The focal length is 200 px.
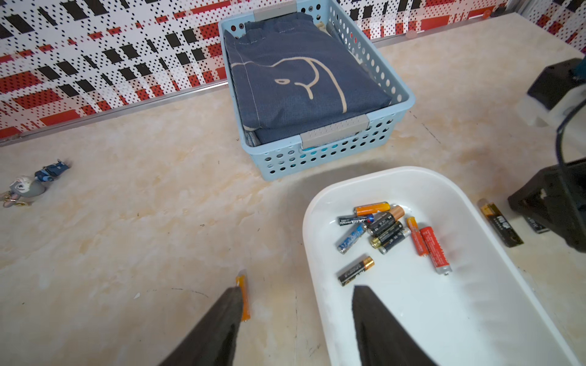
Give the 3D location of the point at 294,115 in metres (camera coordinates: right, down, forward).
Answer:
(-0.001, -0.071, 0.239)

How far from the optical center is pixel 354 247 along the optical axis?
25.0 cm

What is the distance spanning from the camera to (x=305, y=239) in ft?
0.64

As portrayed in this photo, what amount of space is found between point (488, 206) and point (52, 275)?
21.75 inches

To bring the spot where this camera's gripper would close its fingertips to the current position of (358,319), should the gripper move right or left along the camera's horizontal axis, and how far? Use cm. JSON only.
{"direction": "right", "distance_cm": 2.6}

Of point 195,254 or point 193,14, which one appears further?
point 193,14

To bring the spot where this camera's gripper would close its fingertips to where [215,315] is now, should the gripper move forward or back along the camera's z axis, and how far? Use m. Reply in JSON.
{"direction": "back", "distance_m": 0.022}

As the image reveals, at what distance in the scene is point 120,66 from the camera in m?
0.39

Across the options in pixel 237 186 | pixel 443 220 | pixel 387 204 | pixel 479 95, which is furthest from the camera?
pixel 479 95

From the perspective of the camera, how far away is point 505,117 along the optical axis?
0.33 meters

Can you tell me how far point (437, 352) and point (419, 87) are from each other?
36.9cm

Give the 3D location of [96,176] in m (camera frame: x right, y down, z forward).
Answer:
(-0.323, -0.007, 0.332)

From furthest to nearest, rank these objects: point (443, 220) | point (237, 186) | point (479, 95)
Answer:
point (479, 95) → point (237, 186) → point (443, 220)

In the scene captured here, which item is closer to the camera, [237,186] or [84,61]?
[237,186]

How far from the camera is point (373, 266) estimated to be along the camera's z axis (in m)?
0.24

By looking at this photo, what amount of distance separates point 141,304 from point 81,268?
0.10 metres

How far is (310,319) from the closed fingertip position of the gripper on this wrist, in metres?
0.15

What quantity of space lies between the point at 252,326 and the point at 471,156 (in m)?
0.36

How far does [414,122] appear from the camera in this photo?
1.096 feet

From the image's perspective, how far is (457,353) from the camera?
196 mm

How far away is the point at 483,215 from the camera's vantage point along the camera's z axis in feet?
0.84

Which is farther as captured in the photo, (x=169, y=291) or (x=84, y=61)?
(x=84, y=61)

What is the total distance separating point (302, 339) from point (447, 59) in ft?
1.67

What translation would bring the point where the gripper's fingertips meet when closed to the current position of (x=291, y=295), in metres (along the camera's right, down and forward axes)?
(-0.006, 0.070, 0.136)

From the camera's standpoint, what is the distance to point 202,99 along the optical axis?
40.0cm

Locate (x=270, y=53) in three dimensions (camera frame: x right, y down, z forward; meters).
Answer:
(-0.038, -0.177, 0.305)

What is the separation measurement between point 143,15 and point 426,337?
57.7cm
